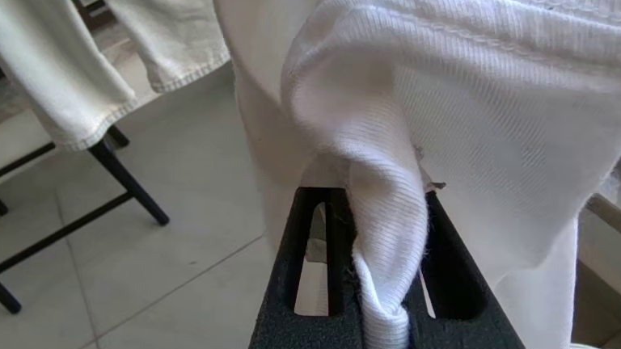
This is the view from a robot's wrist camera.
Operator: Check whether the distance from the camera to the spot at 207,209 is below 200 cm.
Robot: yep
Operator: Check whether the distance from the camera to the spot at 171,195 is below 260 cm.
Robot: yep
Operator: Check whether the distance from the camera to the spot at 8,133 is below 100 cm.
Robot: nope
